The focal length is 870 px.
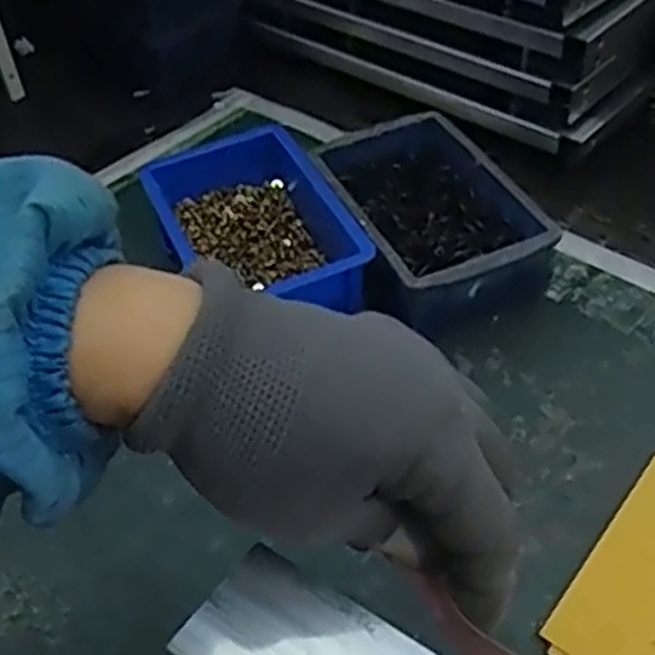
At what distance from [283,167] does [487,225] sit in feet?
0.464

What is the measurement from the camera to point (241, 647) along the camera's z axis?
262 mm

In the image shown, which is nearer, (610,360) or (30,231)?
(30,231)

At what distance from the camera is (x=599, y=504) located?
16.21 inches

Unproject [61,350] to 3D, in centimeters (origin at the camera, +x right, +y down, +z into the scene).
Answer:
(-6.7, 0.6, 21.7)

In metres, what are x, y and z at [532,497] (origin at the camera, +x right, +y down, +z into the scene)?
(0.097, 0.081, 0.419)

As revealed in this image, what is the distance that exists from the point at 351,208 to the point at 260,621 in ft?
0.930

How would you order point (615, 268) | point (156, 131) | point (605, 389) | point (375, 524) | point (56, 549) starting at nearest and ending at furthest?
1. point (375, 524)
2. point (56, 549)
3. point (605, 389)
4. point (615, 268)
5. point (156, 131)

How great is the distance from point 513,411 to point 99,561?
219 millimetres

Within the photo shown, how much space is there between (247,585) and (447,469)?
0.270ft

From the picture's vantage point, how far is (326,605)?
0.271 meters

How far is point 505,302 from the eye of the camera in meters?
0.504

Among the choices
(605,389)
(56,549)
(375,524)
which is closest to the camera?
(375,524)

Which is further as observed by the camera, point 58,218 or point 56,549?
point 56,549

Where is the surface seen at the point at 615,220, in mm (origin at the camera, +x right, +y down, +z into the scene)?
(184, -68, 564)

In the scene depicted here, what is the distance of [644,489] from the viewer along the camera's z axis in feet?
1.356

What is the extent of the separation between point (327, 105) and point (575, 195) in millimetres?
226

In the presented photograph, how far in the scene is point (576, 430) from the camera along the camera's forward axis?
447 mm

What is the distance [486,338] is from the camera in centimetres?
49.5

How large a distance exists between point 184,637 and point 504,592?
0.097 metres

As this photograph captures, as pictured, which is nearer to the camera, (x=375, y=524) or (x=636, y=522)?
(x=375, y=524)

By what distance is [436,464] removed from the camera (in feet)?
0.773

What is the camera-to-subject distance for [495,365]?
18.84 inches
